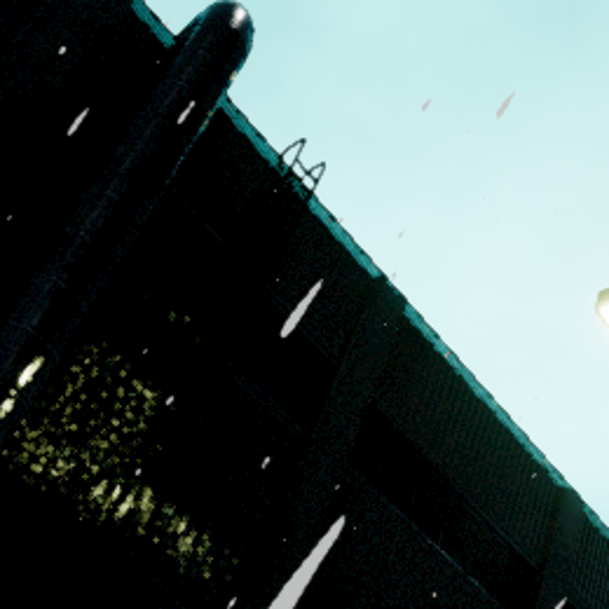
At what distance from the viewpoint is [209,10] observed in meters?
13.8

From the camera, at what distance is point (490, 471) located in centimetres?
1816

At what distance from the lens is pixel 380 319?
16349 millimetres

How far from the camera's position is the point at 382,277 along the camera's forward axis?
54.9ft

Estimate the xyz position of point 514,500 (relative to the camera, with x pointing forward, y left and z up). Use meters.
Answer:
(18.56, -4.95, -4.82)

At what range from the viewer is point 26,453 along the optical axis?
10131 mm

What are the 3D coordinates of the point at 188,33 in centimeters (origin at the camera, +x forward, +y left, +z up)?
(1460, 221, 467)

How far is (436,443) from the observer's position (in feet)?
55.7

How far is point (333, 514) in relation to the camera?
14.2m

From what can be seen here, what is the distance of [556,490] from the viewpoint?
65.6 feet

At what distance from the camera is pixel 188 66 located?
12578 millimetres
